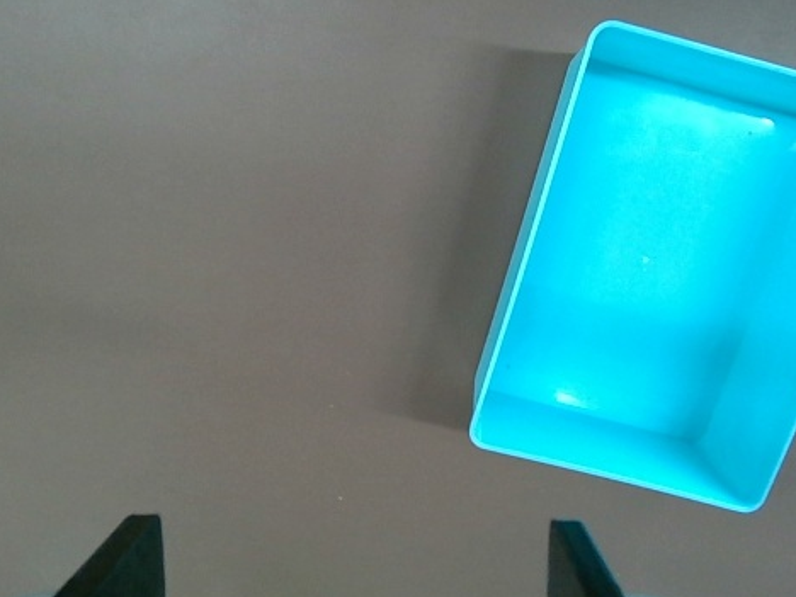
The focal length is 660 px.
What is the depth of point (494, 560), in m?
0.646
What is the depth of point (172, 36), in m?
0.538
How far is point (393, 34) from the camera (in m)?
0.532
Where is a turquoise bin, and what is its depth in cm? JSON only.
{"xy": [716, 194], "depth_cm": 55.3}
